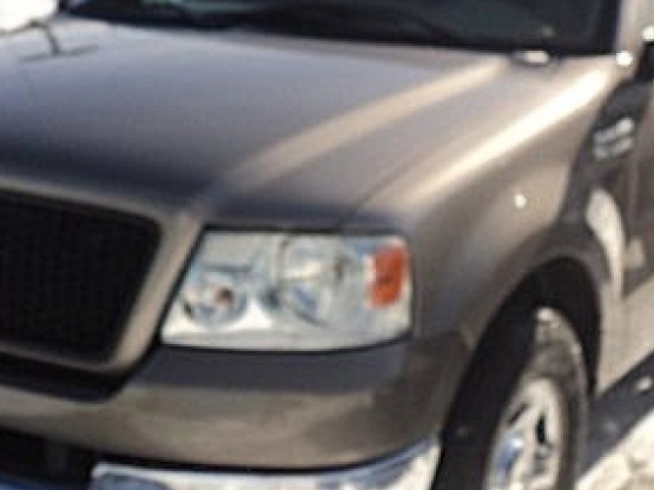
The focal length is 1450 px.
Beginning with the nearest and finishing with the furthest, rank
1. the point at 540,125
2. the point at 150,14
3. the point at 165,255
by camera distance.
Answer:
the point at 165,255
the point at 540,125
the point at 150,14

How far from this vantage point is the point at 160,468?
9.15ft

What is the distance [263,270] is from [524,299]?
0.77 metres

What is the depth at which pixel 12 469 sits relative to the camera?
295cm

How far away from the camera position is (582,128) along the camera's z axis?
135 inches

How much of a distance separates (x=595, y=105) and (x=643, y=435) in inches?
56.1

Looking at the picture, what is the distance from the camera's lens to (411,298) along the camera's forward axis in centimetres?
284

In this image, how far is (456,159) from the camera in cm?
303

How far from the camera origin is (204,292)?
2.78 meters

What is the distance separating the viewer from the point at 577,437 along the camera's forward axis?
3.56 metres

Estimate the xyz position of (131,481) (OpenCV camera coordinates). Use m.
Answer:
(-0.38, 0.46, 2.80)

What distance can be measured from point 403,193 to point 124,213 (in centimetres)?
55

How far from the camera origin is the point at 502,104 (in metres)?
3.32

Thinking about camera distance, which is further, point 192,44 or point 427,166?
point 192,44

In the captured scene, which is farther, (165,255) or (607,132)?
(607,132)

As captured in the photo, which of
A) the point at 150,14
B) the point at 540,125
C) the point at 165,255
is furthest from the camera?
the point at 150,14

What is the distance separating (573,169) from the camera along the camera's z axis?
3.38 metres

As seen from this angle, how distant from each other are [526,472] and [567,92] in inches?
35.7

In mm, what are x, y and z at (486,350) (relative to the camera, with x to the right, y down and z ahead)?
(342, 227, 3129)

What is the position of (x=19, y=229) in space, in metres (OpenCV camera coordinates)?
(-0.61, -0.03, 2.90)

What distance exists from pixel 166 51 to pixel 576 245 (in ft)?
3.71

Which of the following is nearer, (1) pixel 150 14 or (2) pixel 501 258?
(2) pixel 501 258

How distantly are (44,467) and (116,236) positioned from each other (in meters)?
0.51
